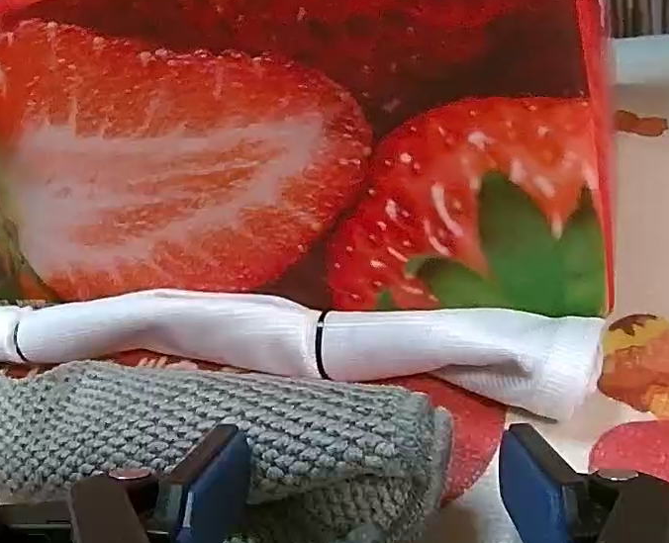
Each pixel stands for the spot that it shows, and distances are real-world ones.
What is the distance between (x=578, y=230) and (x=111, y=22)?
15.0 cm

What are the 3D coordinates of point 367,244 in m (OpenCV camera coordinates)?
(0.010, -0.008, 0.220)

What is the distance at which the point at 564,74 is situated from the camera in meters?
0.17

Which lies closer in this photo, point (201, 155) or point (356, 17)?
point (356, 17)

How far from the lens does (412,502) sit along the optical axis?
5.41 inches

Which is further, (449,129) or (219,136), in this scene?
(219,136)

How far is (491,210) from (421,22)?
55 millimetres

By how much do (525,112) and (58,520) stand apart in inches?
5.69

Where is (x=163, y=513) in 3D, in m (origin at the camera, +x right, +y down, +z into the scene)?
(-0.024, 0.033, 0.095)

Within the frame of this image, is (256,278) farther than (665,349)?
Yes

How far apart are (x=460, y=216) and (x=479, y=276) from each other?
2.0cm

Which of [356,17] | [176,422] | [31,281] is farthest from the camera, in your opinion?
[31,281]

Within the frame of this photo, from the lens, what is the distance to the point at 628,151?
315 millimetres

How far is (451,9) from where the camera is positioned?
172 mm

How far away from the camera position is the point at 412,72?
7.28 inches

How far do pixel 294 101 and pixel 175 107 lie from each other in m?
0.04

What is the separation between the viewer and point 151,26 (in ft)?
0.67

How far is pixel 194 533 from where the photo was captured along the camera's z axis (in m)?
0.10

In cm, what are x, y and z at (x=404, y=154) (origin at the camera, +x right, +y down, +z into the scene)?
(1.9, -3.2, 20.0)

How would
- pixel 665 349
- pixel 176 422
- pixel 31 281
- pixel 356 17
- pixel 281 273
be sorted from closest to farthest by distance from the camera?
1. pixel 176 422
2. pixel 356 17
3. pixel 665 349
4. pixel 281 273
5. pixel 31 281

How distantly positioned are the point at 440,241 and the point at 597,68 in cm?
6.6

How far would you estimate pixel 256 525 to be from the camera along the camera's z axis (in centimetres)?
14.2

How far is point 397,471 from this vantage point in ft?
0.44
